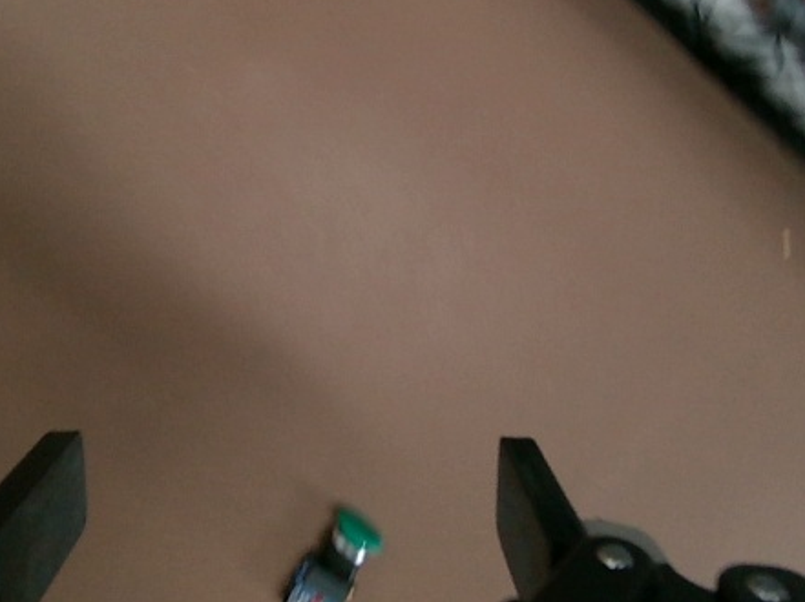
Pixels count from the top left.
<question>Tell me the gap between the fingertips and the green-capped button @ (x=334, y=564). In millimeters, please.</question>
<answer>385mm</answer>
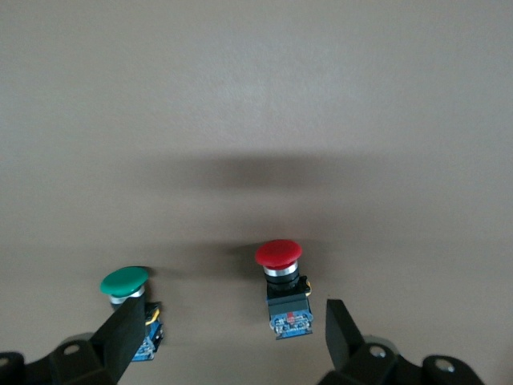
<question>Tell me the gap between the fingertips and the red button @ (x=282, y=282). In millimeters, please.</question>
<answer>90mm</answer>
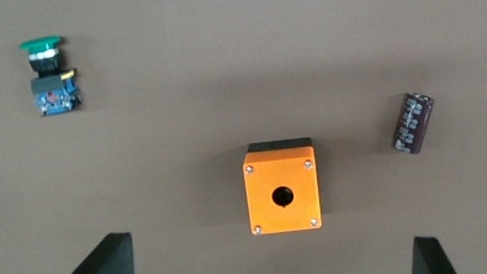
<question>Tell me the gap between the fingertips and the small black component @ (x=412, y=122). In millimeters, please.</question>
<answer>369mm</answer>
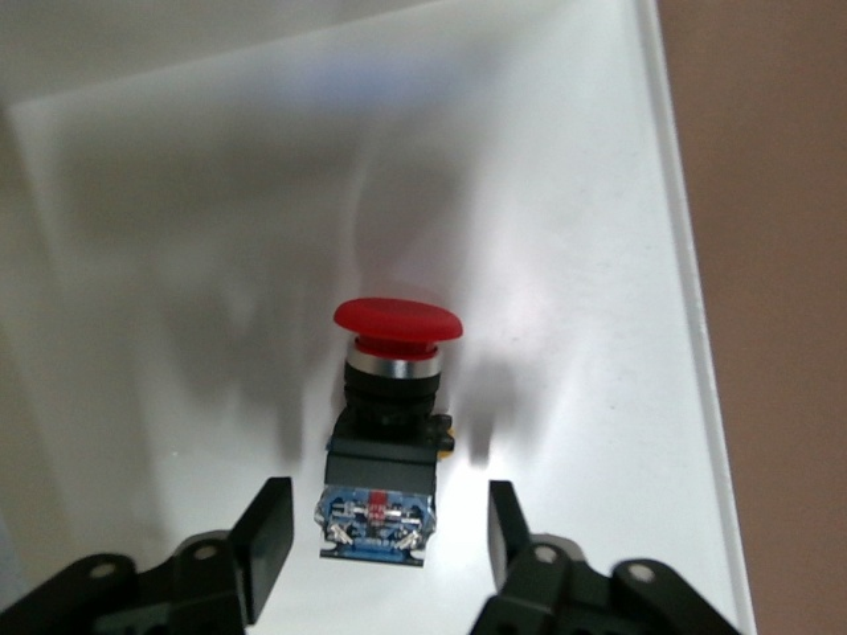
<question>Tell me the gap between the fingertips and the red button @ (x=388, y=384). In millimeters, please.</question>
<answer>41mm</answer>
